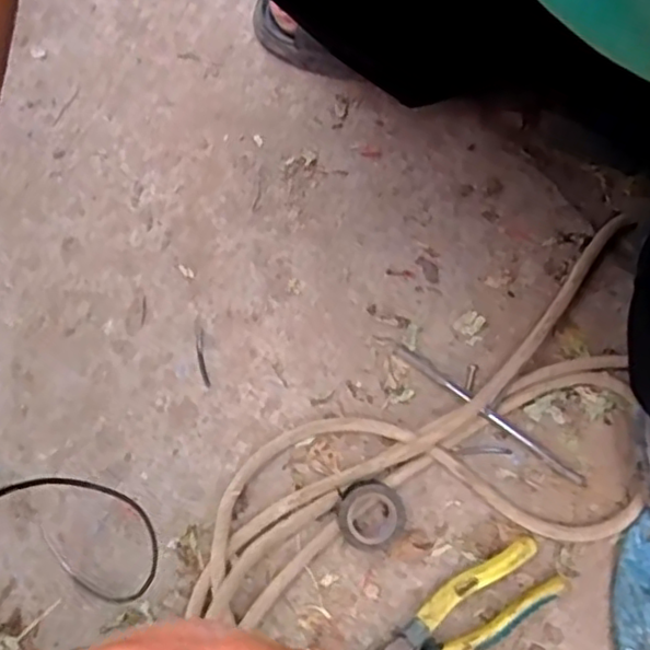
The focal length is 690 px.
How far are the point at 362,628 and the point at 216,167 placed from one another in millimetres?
415

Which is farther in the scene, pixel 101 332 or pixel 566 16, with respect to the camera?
pixel 101 332

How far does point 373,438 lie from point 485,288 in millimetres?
167

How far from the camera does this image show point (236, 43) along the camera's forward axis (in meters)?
0.668

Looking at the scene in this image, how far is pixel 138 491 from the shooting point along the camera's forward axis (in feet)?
1.836

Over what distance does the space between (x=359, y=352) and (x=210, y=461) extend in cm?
15.4

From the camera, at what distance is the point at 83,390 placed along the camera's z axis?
57.6cm

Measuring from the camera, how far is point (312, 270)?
611mm

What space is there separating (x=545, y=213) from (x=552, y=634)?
1.163 feet

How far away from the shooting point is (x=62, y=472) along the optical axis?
1.831ft

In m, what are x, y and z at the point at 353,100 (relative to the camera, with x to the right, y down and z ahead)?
(0.028, -0.213, 0.652)

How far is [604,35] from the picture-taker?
299 mm

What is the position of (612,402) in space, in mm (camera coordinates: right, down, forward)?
(242, 65, 579)

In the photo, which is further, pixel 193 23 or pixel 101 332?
pixel 193 23

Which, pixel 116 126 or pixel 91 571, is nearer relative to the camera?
pixel 91 571

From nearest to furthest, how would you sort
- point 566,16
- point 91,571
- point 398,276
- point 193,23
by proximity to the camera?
1. point 566,16
2. point 91,571
3. point 398,276
4. point 193,23

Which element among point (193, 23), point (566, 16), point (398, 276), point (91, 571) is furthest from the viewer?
point (193, 23)

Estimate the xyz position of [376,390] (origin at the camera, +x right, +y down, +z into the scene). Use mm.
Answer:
(44, 55, 583)

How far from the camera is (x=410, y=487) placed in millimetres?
563

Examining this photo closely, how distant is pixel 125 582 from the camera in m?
0.542

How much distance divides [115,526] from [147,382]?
0.119 metres

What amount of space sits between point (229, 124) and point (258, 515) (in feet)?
1.166

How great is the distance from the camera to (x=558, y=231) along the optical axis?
2.037 ft
